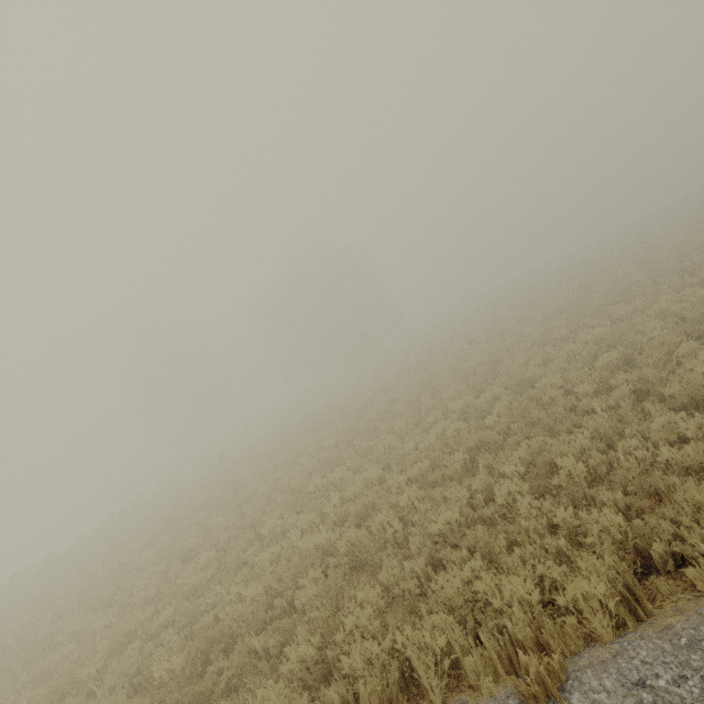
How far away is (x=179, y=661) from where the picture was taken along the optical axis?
582 centimetres

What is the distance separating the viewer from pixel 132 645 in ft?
24.4

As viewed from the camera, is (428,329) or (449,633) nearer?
(449,633)

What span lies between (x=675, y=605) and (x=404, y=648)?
2.97 metres

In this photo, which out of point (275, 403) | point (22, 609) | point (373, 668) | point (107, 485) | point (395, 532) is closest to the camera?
point (373, 668)

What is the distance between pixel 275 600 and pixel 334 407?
1824 cm

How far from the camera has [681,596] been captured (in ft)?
11.8

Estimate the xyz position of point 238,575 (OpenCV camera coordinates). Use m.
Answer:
(-2.60, 5.10, 8.02)

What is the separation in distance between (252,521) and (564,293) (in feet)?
72.8

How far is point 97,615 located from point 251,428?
26.5 m

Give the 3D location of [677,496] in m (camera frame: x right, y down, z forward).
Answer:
(3.95, 1.76, 4.27)

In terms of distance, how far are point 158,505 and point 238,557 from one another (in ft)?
49.4

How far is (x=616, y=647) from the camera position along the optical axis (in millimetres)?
3188

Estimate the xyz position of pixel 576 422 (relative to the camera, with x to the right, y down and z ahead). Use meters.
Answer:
(4.81, 1.52, 7.53)

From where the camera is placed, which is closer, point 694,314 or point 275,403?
point 694,314

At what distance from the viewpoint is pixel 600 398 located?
316 inches

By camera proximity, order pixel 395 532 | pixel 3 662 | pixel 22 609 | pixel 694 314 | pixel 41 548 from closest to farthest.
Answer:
pixel 395 532 < pixel 694 314 < pixel 3 662 < pixel 22 609 < pixel 41 548

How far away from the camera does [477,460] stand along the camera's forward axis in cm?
815

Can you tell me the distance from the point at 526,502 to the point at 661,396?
158 inches

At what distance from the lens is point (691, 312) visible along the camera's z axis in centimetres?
980

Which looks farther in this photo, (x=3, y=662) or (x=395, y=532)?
(x=3, y=662)
